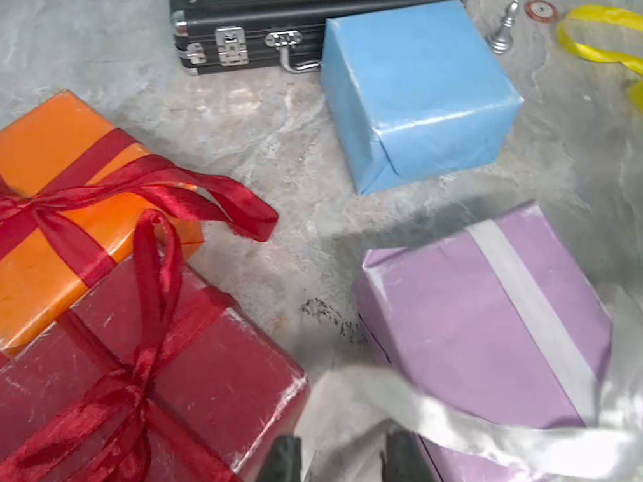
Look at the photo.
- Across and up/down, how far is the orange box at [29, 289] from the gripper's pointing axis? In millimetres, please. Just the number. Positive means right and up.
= -177, -62
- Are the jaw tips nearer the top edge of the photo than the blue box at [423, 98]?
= no
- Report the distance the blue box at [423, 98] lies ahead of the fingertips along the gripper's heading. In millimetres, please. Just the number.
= 273
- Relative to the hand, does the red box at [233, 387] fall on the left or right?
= left
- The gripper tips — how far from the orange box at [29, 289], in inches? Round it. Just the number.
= 9
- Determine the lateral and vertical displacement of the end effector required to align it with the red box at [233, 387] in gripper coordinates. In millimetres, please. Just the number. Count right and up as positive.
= -58, -97
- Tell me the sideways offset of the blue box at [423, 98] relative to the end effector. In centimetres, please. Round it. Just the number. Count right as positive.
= +6
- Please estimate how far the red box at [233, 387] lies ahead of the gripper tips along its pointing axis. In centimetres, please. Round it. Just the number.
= 10
